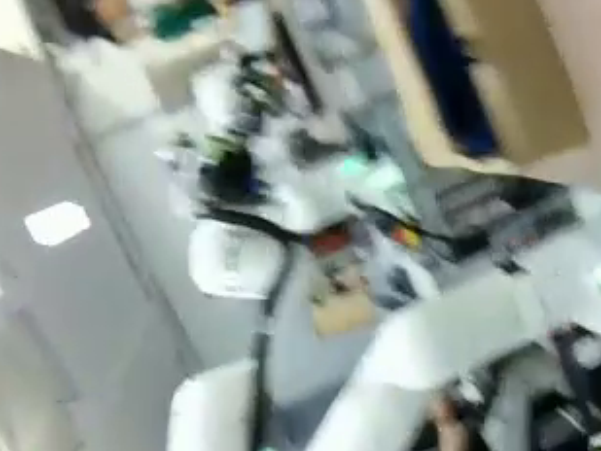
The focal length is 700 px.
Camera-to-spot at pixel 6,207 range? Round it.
Approximately 4.0 m.
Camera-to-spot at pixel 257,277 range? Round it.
Approximately 1.1 m.
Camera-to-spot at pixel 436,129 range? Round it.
Approximately 0.8 m.
